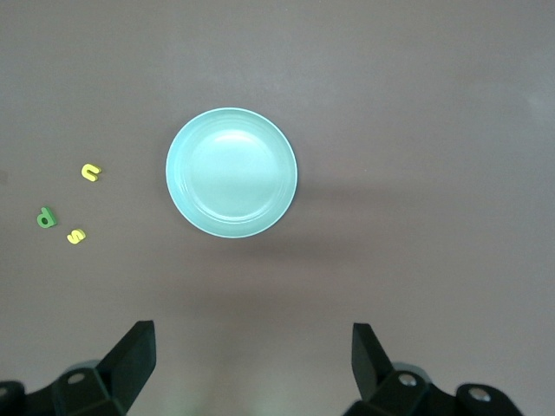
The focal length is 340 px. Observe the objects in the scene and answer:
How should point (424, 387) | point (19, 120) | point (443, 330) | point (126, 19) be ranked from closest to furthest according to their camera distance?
1. point (424, 387)
2. point (126, 19)
3. point (19, 120)
4. point (443, 330)

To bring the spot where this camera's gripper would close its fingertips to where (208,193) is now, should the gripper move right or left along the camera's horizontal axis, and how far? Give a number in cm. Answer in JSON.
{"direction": "left", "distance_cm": 10.3}

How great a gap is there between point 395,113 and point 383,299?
1.005ft

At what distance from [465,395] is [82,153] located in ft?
1.912

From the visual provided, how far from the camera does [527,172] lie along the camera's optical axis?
52.9 centimetres

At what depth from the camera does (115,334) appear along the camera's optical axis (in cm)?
59.5

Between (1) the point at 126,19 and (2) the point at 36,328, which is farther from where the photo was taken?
(2) the point at 36,328

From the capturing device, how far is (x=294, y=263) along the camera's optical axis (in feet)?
1.832

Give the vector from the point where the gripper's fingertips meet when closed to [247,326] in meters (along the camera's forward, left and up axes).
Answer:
(0.421, 0.045, -0.145)

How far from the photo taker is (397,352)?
59.6 cm

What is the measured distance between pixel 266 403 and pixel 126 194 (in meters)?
0.455

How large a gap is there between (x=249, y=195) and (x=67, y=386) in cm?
44.5

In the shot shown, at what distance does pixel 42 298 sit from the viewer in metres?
0.581

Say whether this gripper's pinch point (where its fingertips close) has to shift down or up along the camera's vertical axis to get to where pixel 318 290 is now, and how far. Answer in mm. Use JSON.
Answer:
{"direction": "down", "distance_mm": 78}

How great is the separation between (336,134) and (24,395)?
1.576ft

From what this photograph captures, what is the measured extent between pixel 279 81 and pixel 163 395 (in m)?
0.595

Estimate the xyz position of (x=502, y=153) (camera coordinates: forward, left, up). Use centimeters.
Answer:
(52.3, -35.0, 8.7)

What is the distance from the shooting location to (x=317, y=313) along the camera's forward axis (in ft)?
1.892

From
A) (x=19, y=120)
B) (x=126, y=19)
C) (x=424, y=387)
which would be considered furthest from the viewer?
(x=19, y=120)

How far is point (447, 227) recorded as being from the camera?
1.793 feet

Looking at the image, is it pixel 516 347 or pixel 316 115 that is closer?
pixel 316 115

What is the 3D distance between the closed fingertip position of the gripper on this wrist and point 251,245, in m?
0.391

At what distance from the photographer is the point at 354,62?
0.495 metres

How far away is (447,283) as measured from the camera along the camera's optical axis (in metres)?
0.567

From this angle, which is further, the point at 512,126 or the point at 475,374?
the point at 475,374

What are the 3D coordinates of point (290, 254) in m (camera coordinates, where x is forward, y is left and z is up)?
(0.555, -0.017, -0.074)

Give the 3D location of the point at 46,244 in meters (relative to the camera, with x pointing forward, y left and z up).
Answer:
(0.560, 0.393, -0.060)
